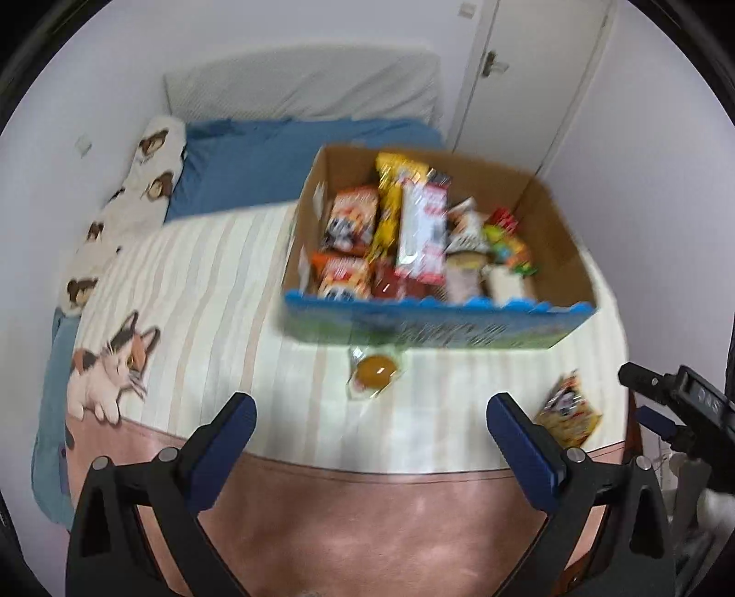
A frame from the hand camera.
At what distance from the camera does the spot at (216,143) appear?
105.4 centimetres
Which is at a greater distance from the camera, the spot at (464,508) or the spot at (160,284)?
The spot at (160,284)
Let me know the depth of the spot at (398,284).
30.3 centimetres
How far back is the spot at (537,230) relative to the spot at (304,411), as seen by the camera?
9.0 centimetres
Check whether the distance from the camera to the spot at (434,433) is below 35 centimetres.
Yes
